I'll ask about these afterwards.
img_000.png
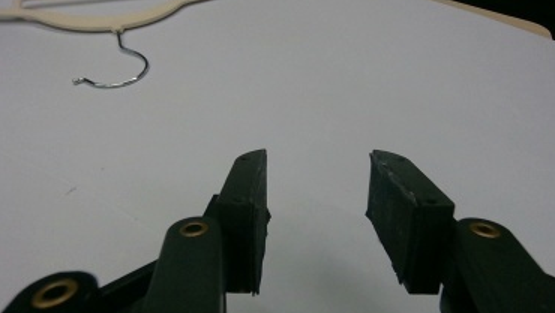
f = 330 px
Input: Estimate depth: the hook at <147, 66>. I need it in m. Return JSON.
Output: {"value_m": 0.26}
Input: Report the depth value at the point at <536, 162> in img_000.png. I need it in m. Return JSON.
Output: {"value_m": 0.21}
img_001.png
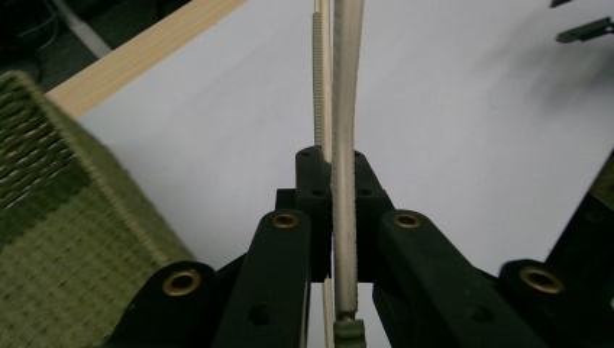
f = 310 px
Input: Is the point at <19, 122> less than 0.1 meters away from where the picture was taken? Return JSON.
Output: {"value": false}
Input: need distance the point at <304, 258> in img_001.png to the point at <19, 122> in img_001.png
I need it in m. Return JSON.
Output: {"value_m": 0.36}
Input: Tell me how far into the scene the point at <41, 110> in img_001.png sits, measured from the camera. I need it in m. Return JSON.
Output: {"value_m": 0.30}
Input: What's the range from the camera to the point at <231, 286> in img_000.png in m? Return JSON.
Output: {"value_m": 0.08}
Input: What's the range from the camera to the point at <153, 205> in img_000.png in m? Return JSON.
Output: {"value_m": 0.17}
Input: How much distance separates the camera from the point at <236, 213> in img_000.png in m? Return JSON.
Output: {"value_m": 0.07}
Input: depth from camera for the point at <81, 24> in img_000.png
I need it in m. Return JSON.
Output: {"value_m": 0.29}
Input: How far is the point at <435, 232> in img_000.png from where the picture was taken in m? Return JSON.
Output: {"value_m": 0.07}
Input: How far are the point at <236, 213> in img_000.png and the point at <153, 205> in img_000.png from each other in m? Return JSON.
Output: {"value_m": 0.12}
